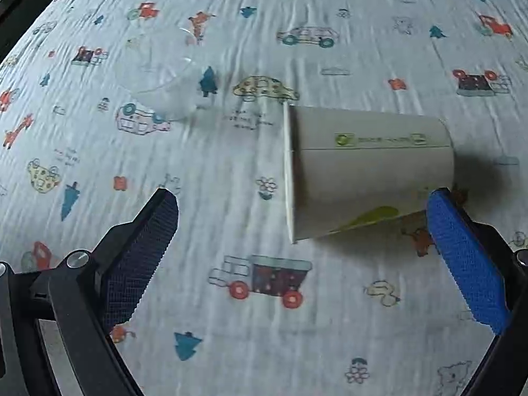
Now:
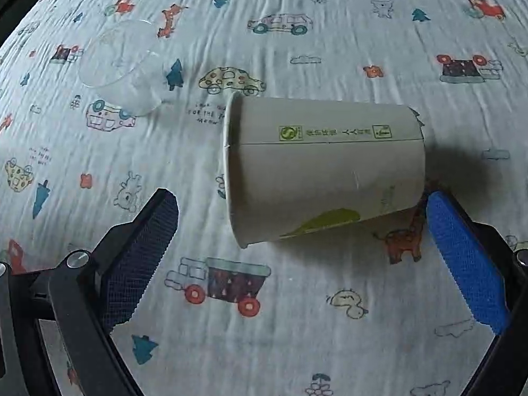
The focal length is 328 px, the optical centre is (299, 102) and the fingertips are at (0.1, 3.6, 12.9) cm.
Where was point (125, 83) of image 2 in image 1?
[156, 88]
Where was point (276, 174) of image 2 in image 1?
[333, 176]
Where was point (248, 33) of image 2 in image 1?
[278, 44]
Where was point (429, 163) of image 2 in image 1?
[455, 168]
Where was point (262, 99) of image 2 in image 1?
[309, 108]
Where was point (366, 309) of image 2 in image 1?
[398, 298]
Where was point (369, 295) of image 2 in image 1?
[401, 285]
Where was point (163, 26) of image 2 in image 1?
[192, 34]
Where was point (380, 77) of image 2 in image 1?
[403, 89]
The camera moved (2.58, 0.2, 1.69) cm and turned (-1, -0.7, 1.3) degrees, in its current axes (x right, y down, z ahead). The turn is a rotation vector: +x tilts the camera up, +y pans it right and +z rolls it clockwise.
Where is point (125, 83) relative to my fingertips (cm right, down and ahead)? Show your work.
In image 1: (156, 88)
Lens distortion: too large to triangulate
Estimated depth ≈ 21.0 cm
Right of the camera ≈ -12.5 cm
Down from the camera ≈ -1.4 cm
From the fingertips = (right, down, depth) − fingertips = (-12.5, -1.4, 21.0) − (0.1, 3.6, 12.9) = (-12.6, -5.0, 8.1) cm
Between the fingers? no
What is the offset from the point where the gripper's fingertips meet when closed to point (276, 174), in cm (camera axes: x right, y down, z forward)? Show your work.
In image 1: (333, 176)
Lens distortion: small
With the camera's turn undone = (333, 176) rotated by (1, 0.7, -1.3) degrees = (339, 169)
Parallax in x = 339 − 276 = 63 px
Pixels from centre = 339 − 299 = 40 px
Depth = (focal length × move right − pixels from centre × move ahead) ÷ parallax = (328 × 2.58 − 40 × 1.69) ÷ 63 = (846.24 − 67.6) ÷ 63 = 778.64 ÷ 63 = 12.4 cm
Right of the camera = (x − centre x) × depth ÷ focal length = (276 − 299) × 12.4 ÷ 328 = -0.9 cm
Down from the camera = (y − centre y) × depth ÷ focal length = (174 − 102) × 12.4 ÷ 328 = 2.7 cm
From the fingertips = (right, down, depth) − fingertips = (-0.9, 2.7, 12.4) − (0.1, 3.6, 12.9) = (-1.0, -0.9, -0.5) cm
Between the fingers? maybe
